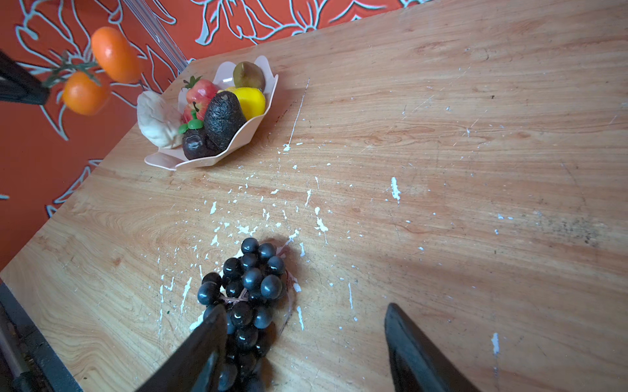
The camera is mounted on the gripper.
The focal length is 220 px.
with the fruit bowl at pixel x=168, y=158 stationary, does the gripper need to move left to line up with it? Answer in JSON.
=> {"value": true}
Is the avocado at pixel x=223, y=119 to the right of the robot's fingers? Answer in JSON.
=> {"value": false}
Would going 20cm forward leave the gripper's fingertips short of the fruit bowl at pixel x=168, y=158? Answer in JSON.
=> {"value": true}
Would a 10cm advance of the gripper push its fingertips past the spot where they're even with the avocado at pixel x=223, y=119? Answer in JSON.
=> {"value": false}
